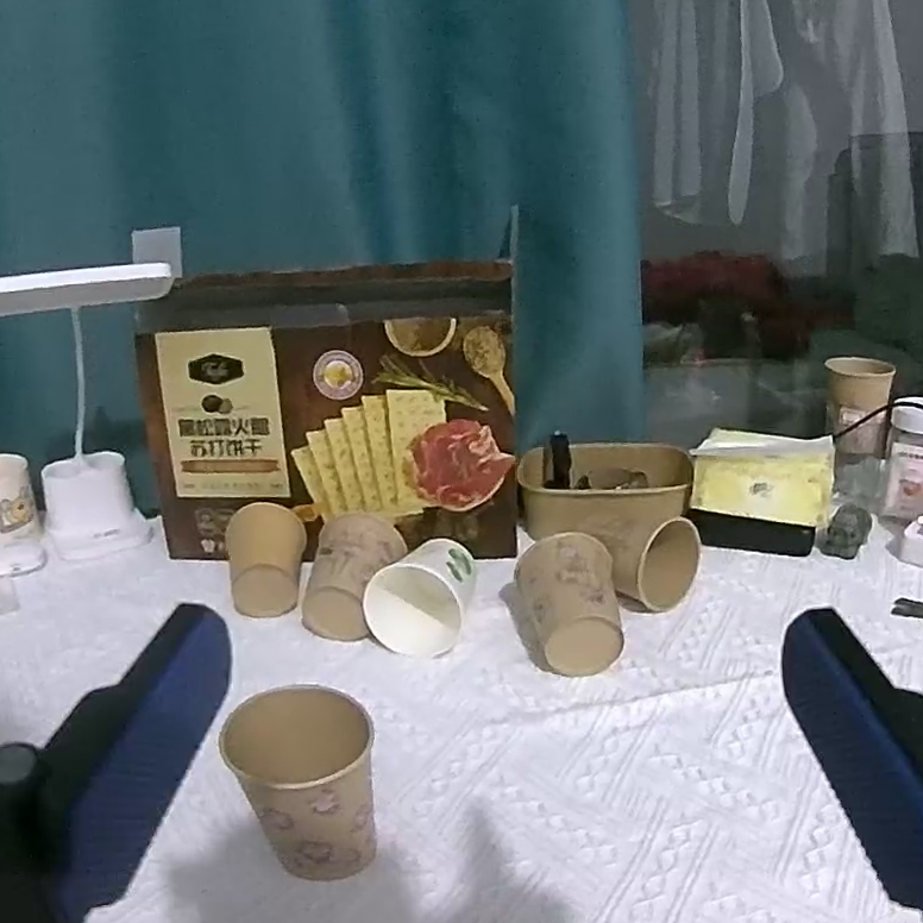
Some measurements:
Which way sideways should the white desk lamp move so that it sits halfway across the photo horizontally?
right

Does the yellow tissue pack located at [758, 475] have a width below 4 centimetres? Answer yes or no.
no

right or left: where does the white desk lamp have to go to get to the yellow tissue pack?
right

